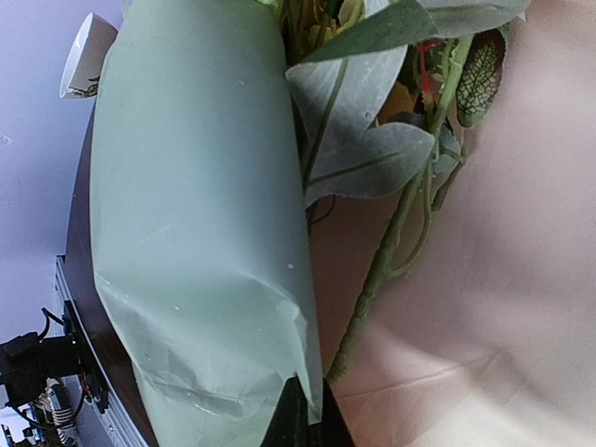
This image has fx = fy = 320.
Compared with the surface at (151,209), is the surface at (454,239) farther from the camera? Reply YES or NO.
YES.
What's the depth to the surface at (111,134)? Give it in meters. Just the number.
0.081
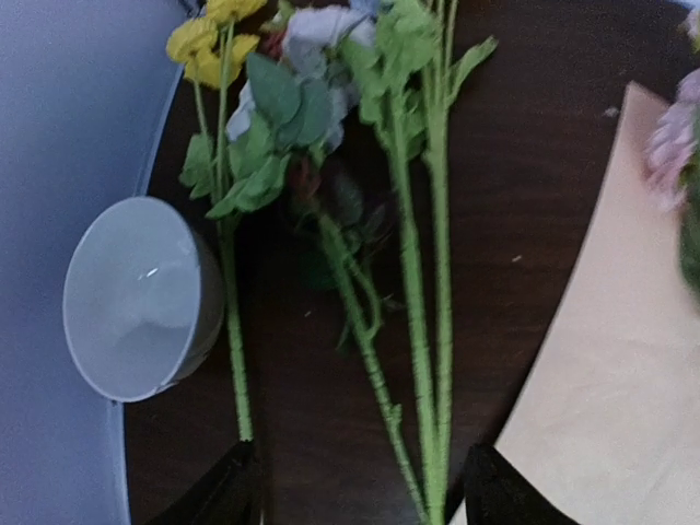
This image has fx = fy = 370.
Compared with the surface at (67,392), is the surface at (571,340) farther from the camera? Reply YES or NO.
NO.
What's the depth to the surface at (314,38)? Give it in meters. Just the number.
0.193
